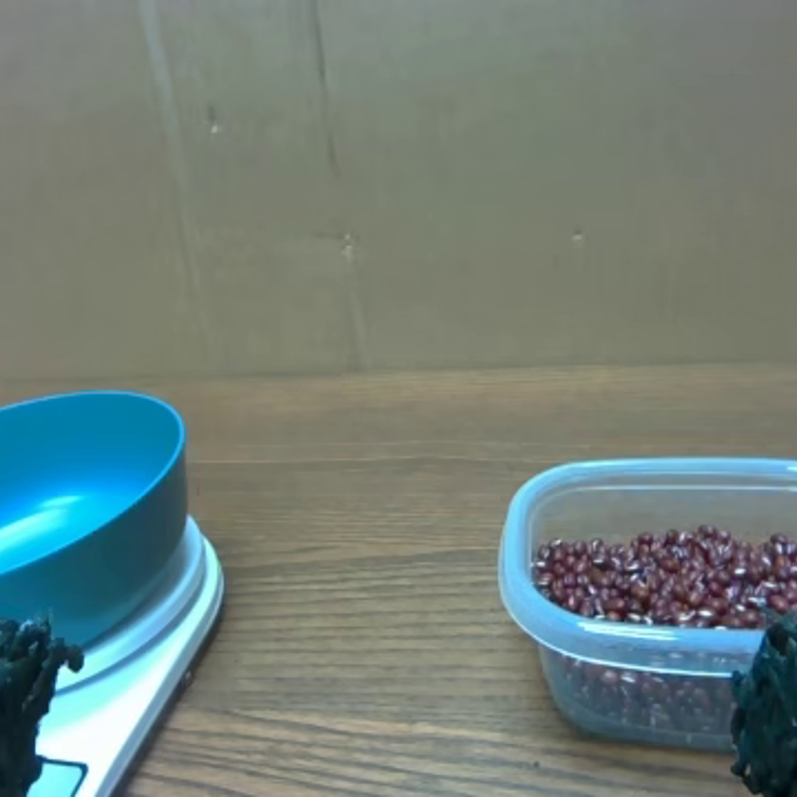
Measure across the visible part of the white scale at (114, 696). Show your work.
True size ≈ 4.2 cm
Edges: (93, 645), (172, 698)
Size in pixels = √((172 - 93)² + (698 - 645)²) = 95 px
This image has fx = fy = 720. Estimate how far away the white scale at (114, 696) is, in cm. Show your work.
Distance from the camera = focal length · true size / size in pixels = 720 · 4.2 / 95 = 31.8 cm
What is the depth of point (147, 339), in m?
0.684
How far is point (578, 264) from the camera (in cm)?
58.2
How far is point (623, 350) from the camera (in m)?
0.604
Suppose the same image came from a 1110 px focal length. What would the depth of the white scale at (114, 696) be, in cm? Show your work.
Distance from the camera = focal length · true size / size in pixels = 1110 · 4.2 / 95 = 49.1 cm
